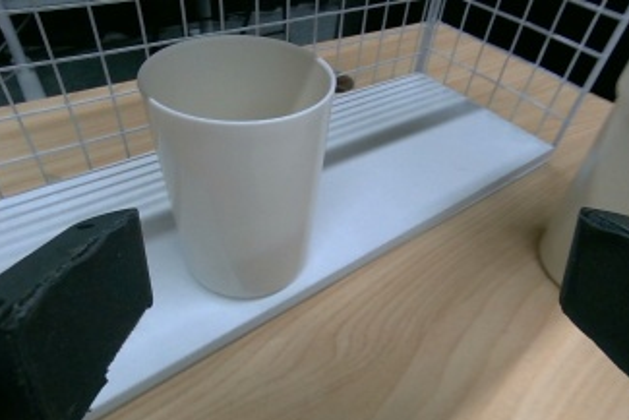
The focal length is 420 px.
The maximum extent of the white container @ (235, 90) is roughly 11.5 centimeters.
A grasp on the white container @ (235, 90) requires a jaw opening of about 6.1 centimeters.
